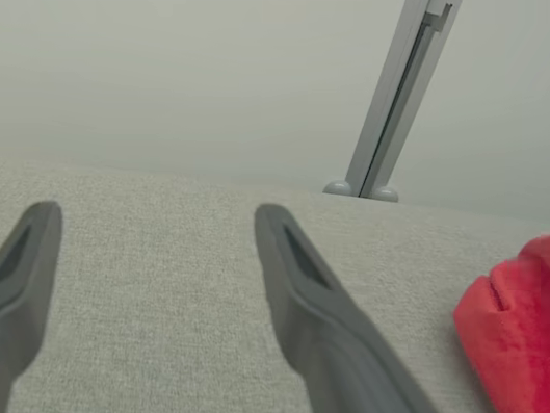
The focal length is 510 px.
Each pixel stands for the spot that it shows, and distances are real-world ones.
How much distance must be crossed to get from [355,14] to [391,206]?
0.317 meters

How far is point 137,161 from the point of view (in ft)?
2.400

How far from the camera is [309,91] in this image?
71.2 centimetres

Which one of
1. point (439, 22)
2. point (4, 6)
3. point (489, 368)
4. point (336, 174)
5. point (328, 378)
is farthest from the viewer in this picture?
point (336, 174)

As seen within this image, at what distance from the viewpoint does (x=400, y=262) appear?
1.233 ft

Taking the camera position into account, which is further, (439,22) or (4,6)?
(439,22)

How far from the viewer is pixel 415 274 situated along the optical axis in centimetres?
36.7

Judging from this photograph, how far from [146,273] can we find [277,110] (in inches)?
18.10

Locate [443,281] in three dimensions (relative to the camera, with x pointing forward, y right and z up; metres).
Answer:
(0.367, 0.109, -0.048)

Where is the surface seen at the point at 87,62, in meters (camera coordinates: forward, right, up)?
(0.652, -0.249, 0.195)

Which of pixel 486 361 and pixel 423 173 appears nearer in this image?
pixel 486 361

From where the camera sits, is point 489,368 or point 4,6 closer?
point 489,368

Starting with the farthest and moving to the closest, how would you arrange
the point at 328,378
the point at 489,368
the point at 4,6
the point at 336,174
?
the point at 336,174, the point at 4,6, the point at 489,368, the point at 328,378

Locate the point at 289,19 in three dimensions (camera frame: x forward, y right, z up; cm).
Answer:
(65.8, 1.9, 24.0)

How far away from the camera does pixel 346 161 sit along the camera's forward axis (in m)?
0.775

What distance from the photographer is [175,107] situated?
27.52 inches

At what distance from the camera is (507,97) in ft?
2.461

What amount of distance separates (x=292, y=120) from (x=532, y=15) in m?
0.320

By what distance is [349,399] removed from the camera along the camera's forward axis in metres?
0.070

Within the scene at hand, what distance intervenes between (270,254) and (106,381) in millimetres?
170

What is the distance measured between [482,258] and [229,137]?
412mm

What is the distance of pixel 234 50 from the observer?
66.9 cm

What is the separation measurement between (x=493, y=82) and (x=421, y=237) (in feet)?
1.348
